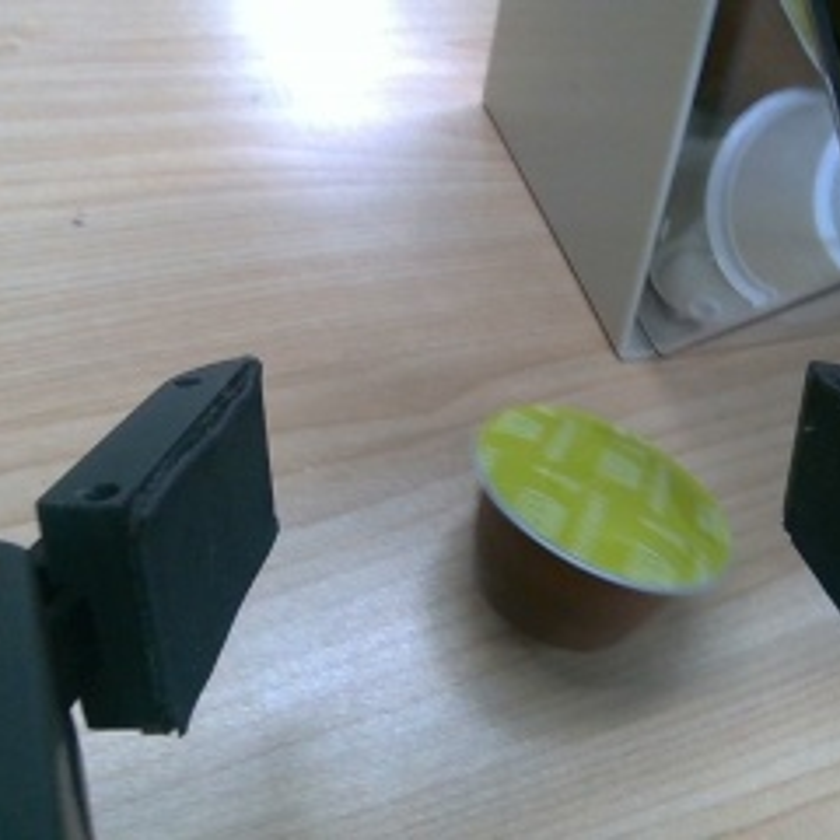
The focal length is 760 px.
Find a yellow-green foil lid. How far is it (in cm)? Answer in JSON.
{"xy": [582, 484], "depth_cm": 14.3}
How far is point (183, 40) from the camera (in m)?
0.268
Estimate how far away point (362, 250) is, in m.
0.222
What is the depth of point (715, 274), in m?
0.181
